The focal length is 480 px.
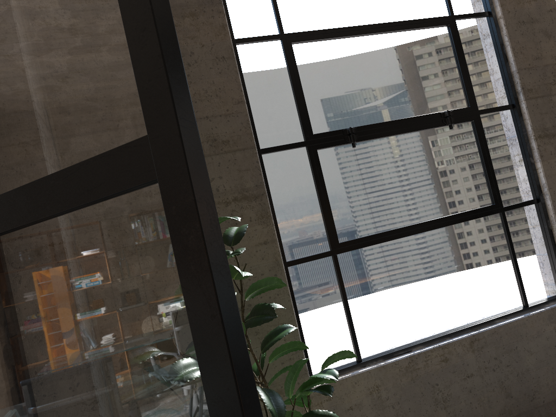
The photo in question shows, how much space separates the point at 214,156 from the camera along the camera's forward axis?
2473 millimetres

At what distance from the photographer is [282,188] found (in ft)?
8.62

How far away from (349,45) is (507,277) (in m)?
1.71

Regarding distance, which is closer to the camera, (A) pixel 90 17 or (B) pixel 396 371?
(A) pixel 90 17

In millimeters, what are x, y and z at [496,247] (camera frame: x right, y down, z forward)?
(1340, 238, 2951)

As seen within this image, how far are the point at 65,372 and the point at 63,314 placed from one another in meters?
0.08

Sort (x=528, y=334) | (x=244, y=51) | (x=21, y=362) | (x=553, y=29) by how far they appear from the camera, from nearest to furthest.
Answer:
(x=21, y=362) → (x=244, y=51) → (x=528, y=334) → (x=553, y=29)

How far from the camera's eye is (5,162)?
0.66 m

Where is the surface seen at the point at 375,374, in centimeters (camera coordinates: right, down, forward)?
(52, 89, 257)

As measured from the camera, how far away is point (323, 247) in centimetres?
265

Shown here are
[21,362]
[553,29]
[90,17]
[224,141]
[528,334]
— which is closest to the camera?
[90,17]

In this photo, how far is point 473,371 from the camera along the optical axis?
273 centimetres

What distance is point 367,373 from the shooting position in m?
2.56

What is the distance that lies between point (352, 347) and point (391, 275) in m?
0.46

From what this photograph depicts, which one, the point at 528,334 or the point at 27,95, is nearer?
the point at 27,95

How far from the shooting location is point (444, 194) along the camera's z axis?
2895 mm

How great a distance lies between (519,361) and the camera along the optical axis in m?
2.82

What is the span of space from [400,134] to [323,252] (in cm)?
86

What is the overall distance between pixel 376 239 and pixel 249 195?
779 mm

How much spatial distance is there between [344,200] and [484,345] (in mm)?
1162

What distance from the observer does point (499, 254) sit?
2.95 metres

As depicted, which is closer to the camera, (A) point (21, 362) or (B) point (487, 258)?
(A) point (21, 362)

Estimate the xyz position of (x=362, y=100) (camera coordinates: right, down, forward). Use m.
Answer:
(0.50, -0.63, 2.82)
